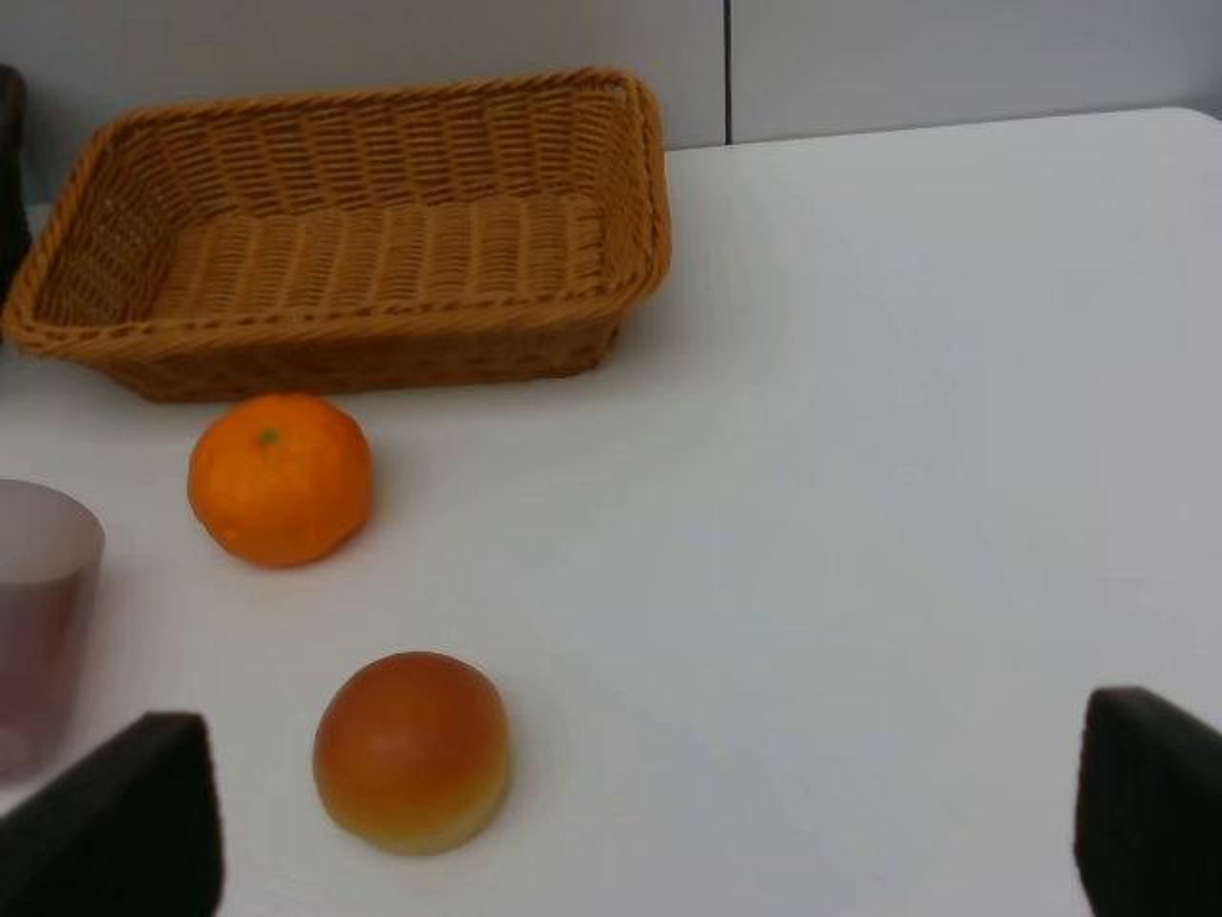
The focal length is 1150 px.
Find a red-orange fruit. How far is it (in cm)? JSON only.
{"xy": [411, 747], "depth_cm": 35.6}
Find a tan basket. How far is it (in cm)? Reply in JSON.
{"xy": [342, 239], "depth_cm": 58.5}
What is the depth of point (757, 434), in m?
0.491
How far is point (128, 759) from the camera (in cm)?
10.4
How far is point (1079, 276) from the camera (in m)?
0.538
